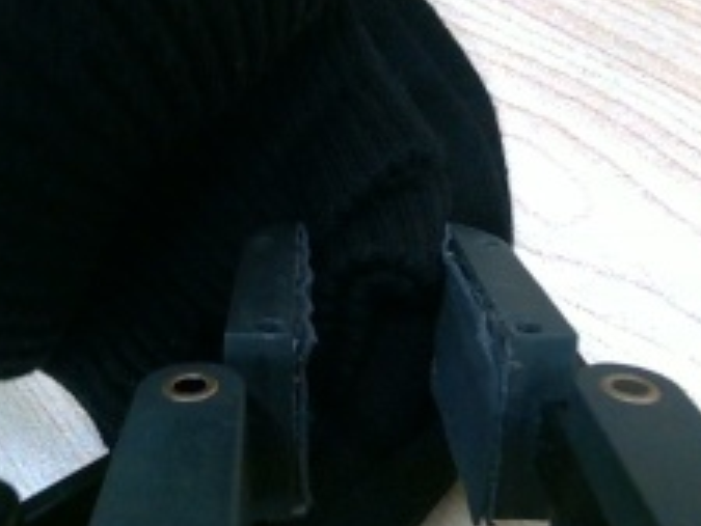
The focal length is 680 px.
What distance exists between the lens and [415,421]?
0.09 metres

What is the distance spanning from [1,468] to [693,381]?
0.396 ft

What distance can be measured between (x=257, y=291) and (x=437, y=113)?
0.04m

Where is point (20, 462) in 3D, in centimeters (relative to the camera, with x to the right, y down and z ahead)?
(-6.2, 3.7, 12.4)

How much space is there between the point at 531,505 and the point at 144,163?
0.195 feet

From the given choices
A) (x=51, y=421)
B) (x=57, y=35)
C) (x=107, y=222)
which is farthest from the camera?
(x=51, y=421)

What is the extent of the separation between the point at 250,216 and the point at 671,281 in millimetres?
68

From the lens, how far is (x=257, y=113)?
95mm

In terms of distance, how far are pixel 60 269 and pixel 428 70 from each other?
63mm

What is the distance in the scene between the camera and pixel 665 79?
0.393ft

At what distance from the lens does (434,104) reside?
0.10m

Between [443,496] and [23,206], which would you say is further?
[443,496]

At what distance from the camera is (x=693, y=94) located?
11.8cm

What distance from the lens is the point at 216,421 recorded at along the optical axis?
0.06 metres

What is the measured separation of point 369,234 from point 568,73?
56 millimetres

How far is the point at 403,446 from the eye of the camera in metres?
0.09

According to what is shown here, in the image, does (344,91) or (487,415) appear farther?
(344,91)

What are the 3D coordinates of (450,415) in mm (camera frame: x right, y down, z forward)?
(12, 19, 84)

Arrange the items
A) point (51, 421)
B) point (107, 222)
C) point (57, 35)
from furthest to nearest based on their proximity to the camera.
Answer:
point (51, 421) > point (107, 222) > point (57, 35)

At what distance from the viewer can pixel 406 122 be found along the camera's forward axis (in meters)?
0.10

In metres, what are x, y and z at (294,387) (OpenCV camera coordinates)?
(-0.006, 0.013, 0.071)

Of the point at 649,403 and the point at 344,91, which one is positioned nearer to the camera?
the point at 649,403

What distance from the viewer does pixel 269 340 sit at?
6.9cm
